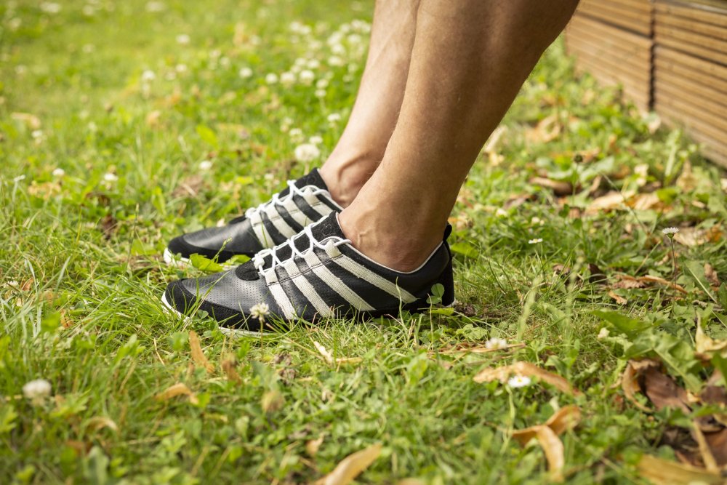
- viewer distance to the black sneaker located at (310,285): 88.3 cm
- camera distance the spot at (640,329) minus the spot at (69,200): -31.8 cm
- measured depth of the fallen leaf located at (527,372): 79.0 cm
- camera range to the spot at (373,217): 86.1 cm
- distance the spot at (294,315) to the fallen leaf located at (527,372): 23.5 cm
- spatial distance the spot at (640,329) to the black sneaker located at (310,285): 31.0 cm
